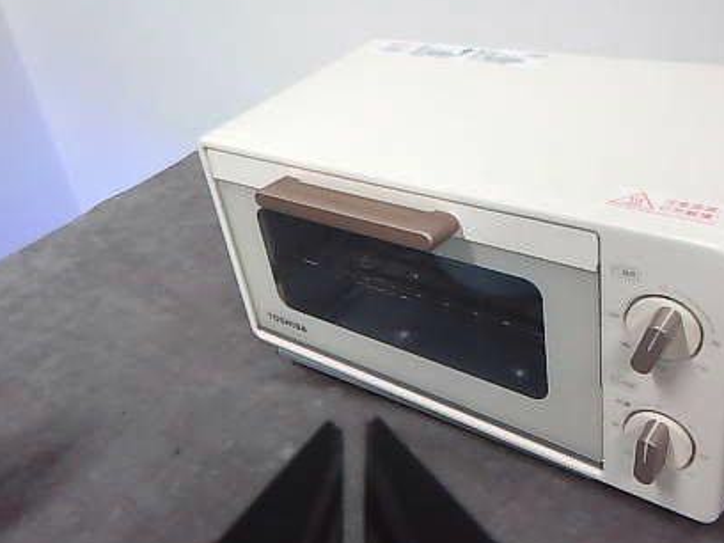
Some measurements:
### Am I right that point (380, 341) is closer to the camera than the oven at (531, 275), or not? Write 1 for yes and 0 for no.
0

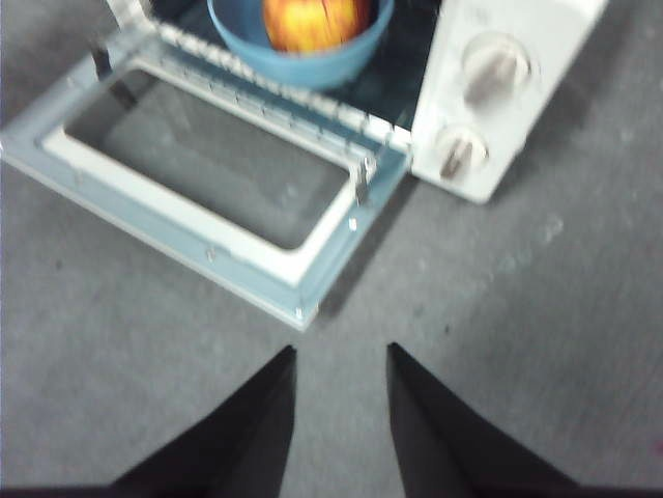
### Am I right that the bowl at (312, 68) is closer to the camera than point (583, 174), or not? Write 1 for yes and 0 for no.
1

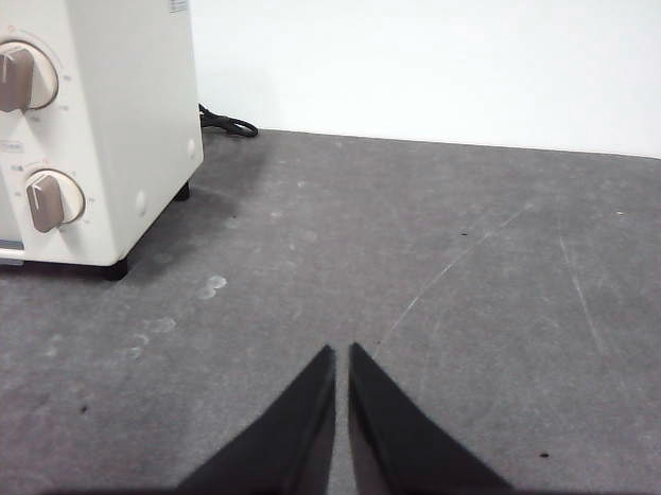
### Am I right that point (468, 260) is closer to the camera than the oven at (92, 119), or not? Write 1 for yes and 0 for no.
0

